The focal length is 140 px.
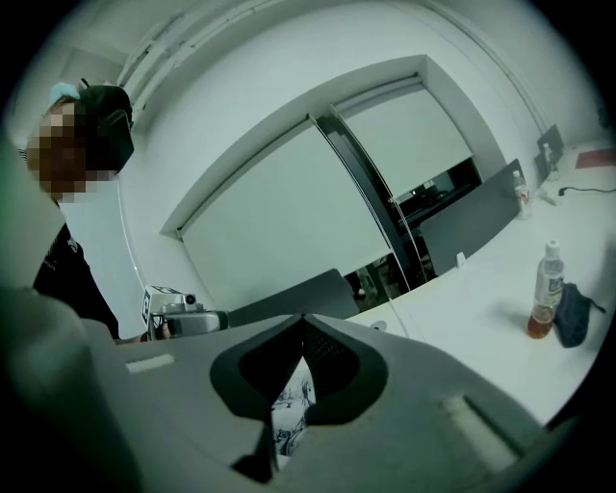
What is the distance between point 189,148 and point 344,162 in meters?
0.94

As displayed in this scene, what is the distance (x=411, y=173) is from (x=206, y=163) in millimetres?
1102

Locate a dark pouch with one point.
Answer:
(570, 313)

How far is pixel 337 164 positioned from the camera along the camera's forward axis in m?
0.66

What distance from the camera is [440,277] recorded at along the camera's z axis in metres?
0.45

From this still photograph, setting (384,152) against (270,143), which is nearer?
(384,152)

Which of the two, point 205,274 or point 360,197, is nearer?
point 360,197

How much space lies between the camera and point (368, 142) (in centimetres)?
64.9

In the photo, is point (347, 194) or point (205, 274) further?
point (205, 274)

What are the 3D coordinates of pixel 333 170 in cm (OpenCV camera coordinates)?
(13.2, -35.8, 66.5)

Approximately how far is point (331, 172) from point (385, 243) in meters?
0.44

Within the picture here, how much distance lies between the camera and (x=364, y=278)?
76.7 cm

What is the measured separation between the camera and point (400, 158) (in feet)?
2.05

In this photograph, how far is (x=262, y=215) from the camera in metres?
0.77

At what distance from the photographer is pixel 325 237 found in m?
0.72

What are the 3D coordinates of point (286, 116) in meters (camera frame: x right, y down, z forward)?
(-0.102, -0.640, 0.593)

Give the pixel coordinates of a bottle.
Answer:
(547, 288)

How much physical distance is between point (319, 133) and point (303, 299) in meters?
0.82

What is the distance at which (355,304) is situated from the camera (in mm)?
557
